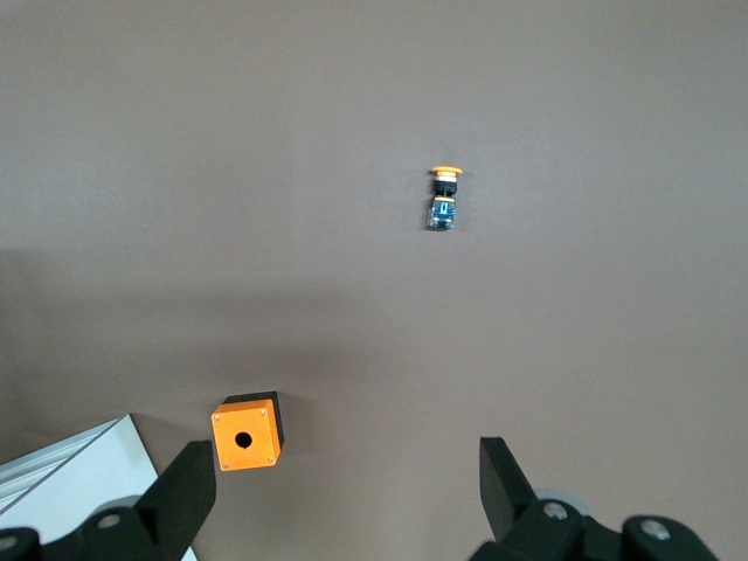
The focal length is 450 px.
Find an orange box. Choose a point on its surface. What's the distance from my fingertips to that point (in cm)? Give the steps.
Where the fingertips would meet: pixel (346, 447), depth ≈ 16.4 cm
Orange box: pixel (248, 427), depth ≈ 57.2 cm
Ahead = object depth - fingertip depth = 57.2 - 16.4 = 40.8 cm
Right of the fingertips ≈ -15.2 cm
Down from the fingertips ≈ 12.4 cm
Total distance = √(ahead² + right² + down²) = √(40.8² + (-15.2)² + 12.4²) = 45.3 cm
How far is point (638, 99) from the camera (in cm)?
58.2
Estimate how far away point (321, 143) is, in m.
0.591
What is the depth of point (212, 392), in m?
0.631
